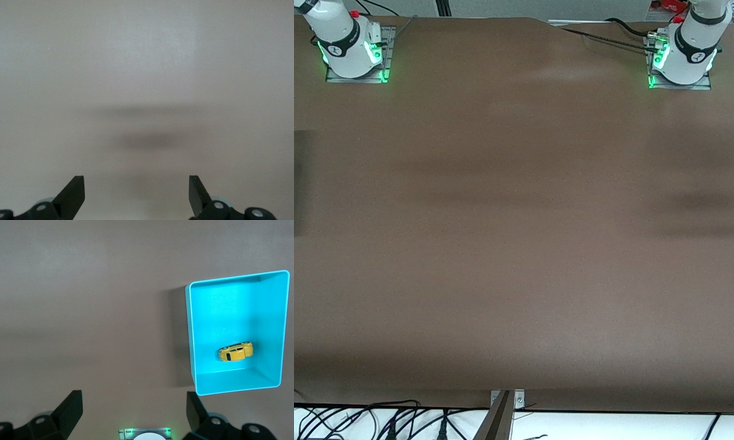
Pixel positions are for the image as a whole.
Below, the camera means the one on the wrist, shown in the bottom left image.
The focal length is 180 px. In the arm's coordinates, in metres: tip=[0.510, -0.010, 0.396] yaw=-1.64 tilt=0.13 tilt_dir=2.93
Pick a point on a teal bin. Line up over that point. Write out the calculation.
Teal bin: pixel (190, 334)
Where the gripper would land: (145, 318)
Error right in the image ≈ 0.128 m
Error up in the image ≈ -0.035 m
Image right, in the arm's axes = (cos(yaw), sin(yaw)) = (cos(-1.64), sin(-1.64)) = (-0.069, -0.998)
Image up, in the arm's axes = (-sin(yaw), cos(yaw)) = (0.998, -0.069)
Move = error right × image right + error up × image up = 0.128 × (-0.069, -0.998) + (-0.035) × (0.998, -0.069) = (-0.044, -0.125) m
New position = tip + move = (0.510, -0.010) + (-0.044, -0.125) = (0.466, -0.135) m
Distance to move = √((-0.044)² + (-0.125)²) = 0.133 m
Lined up before moving (within 0.02 m)? 0.133 ≥ 0.02, so no
